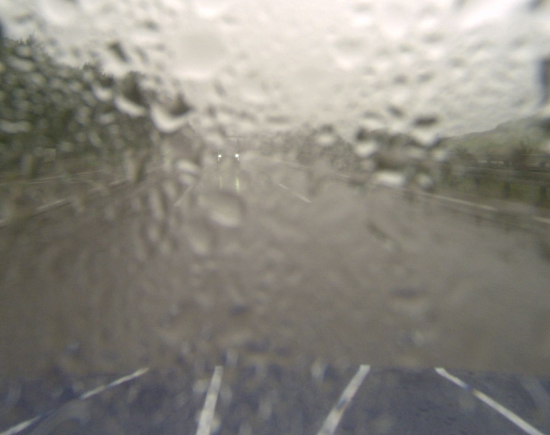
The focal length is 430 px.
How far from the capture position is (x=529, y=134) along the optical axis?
169ft

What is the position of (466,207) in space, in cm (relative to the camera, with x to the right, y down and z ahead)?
(454, -33, 1129)

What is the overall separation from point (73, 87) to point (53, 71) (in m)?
4.42

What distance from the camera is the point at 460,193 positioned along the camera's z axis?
14445 mm

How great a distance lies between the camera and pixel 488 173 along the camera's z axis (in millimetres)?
15179

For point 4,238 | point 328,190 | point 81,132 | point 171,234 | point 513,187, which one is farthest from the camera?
point 81,132

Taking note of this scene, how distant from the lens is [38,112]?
42.5 metres

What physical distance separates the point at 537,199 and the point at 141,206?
34.0 ft

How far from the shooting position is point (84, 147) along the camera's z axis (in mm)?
54428

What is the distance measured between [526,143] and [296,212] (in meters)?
49.6

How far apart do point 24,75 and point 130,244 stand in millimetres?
47334

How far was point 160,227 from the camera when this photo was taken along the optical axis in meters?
9.00

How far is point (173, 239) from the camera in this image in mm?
7485

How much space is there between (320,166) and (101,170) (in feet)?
54.2

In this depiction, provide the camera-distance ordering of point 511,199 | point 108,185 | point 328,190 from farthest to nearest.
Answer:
point 108,185 > point 328,190 > point 511,199

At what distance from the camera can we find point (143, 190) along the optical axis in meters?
16.6

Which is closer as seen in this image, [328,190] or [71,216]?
[71,216]

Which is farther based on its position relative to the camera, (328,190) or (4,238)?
(328,190)

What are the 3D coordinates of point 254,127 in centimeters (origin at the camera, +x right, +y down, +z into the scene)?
(-15, -59, 278)

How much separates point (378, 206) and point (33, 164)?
31.0 metres

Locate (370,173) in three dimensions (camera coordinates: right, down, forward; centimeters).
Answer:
(464, -237, 2266)

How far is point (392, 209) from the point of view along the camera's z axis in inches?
432

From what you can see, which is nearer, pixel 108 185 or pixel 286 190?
pixel 286 190
